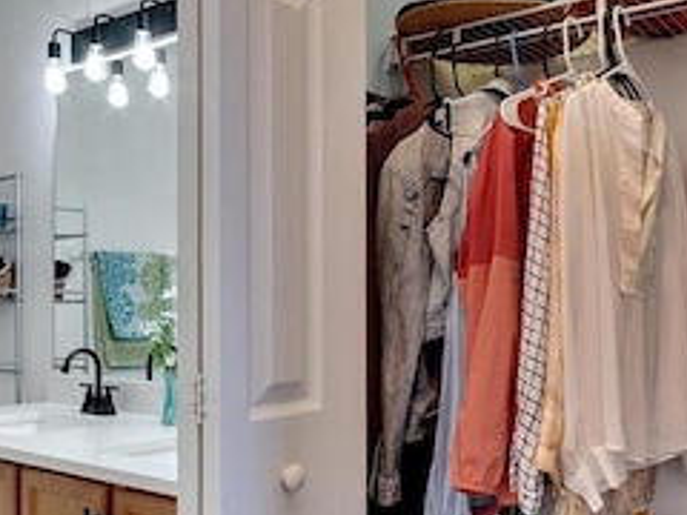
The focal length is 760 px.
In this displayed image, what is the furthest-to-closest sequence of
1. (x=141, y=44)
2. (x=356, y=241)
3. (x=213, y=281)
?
1. (x=141, y=44)
2. (x=356, y=241)
3. (x=213, y=281)

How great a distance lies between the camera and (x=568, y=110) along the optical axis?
1.27 meters

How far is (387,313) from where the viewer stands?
1459 mm

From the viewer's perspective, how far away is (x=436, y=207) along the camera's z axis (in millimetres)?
1483

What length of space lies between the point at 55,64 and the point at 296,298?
84.1 inches

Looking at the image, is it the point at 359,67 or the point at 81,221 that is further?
the point at 81,221

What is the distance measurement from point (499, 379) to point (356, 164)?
0.44 m

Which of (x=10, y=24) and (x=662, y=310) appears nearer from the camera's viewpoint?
(x=662, y=310)

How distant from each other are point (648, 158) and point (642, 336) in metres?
0.31

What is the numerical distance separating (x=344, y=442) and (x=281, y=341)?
9.1 inches

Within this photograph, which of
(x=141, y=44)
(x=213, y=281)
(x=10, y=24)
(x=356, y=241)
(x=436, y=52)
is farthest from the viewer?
(x=10, y=24)

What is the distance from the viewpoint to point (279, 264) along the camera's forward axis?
3.82 ft

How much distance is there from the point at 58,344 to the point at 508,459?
2.16 meters

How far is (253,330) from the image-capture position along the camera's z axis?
112cm

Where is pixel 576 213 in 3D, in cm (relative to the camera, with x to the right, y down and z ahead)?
(39, -7, 122)

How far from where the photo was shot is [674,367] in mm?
1254

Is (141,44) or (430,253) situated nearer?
(430,253)

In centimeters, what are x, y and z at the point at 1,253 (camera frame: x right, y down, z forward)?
(-130, 0, 320)

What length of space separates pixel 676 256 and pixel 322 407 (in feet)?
2.24

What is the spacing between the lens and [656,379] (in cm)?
126

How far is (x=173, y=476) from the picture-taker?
1.66m

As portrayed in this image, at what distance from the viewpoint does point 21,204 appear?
3084mm

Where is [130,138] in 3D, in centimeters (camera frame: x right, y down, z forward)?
(-71, -40, 278)
